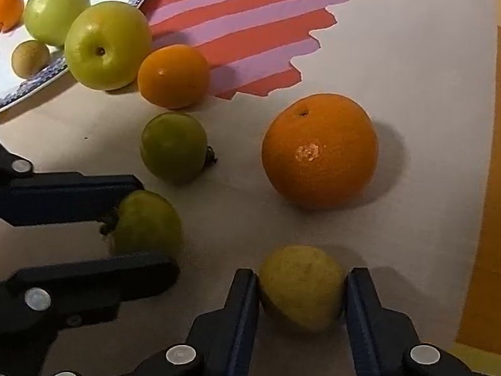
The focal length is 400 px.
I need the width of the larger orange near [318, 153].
approx. 41 mm
